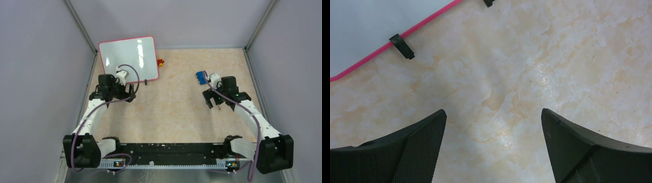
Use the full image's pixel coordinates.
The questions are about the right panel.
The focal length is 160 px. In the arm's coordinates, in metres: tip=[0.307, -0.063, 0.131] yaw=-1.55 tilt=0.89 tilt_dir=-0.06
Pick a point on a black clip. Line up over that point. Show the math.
Black clip: at (402, 46)
Where the gripper would land: (486, 104)
Gap right in the picture ≈ -0.112 m
Gap up in the picture ≈ 0.078 m
Picture right, in the arm's axes = (cos(yaw), sin(yaw)) = (cos(-1.55), sin(-1.55)) = (0.021, -1.000)
Picture up, in the arm's axes = (-sin(yaw), cos(yaw)) = (1.000, 0.021)
Move = gap right × picture right + gap up × picture up = -0.112 × (0.021, -1.000) + 0.078 × (1.000, 0.021) = (0.076, 0.114) m
Target = tip + move = (0.307, -0.063) + (0.076, 0.114) = (0.383, 0.051) m
Length of the move = √(0.076² + 0.114²) = 0.137 m
Already lined up (within 0.02 m)? 0.137 ≥ 0.02, so no
